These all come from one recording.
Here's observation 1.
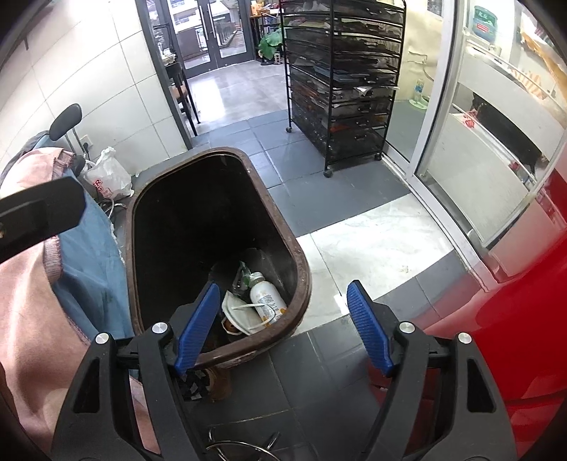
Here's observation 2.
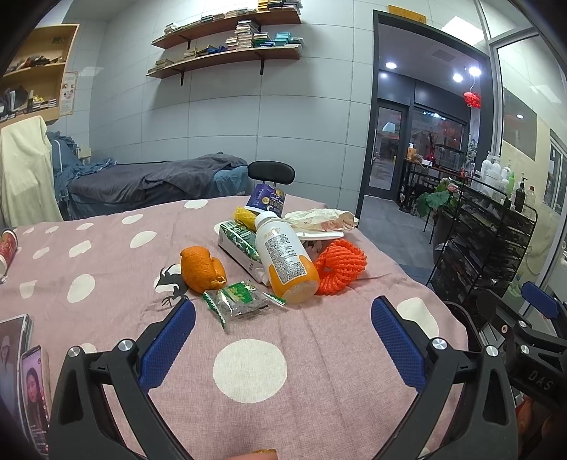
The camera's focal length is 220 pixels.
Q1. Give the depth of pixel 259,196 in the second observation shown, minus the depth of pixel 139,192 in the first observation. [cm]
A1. 10.7 centimeters

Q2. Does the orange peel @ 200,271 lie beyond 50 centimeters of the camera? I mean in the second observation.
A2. no

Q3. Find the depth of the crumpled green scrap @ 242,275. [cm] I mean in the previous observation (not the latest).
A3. roughly 49.8 centimeters

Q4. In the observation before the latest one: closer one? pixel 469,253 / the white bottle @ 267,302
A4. the white bottle @ 267,302

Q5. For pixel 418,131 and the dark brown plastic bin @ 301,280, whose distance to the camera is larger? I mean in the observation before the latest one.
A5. pixel 418,131

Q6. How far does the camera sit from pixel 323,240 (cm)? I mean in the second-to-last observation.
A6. roughly 82.2 centimeters

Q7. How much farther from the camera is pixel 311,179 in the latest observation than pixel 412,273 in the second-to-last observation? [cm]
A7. 71.2 centimeters

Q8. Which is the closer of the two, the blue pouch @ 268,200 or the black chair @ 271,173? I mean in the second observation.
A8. the blue pouch

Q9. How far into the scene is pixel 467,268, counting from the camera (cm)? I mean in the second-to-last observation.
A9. roughly 66.8 centimeters

